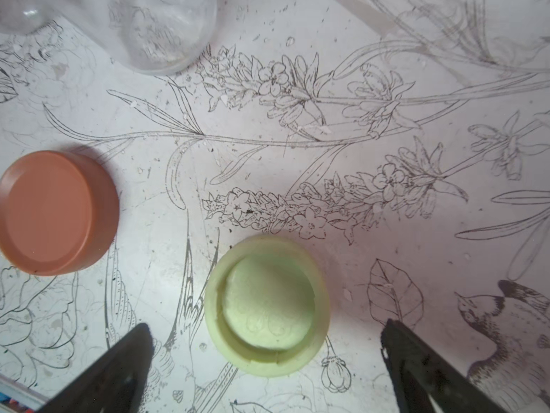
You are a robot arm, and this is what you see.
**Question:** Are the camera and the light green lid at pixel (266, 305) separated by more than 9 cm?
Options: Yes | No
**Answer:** Yes

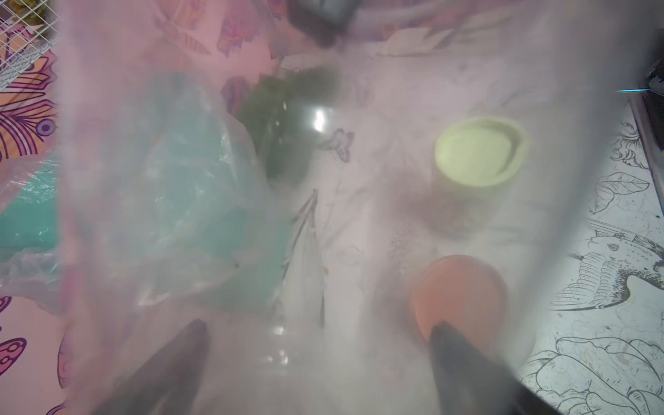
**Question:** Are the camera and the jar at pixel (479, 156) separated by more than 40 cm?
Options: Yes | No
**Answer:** No

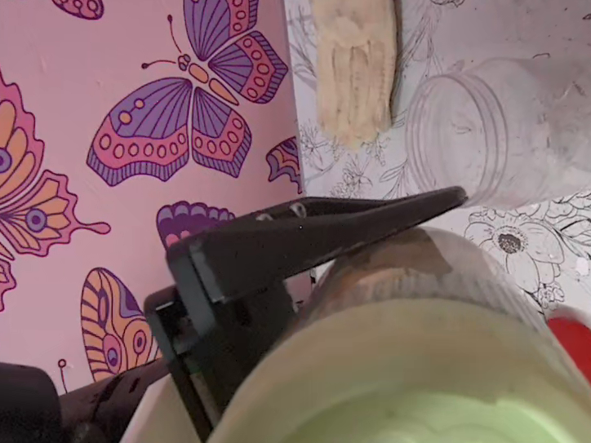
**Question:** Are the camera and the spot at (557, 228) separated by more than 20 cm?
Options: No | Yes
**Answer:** Yes

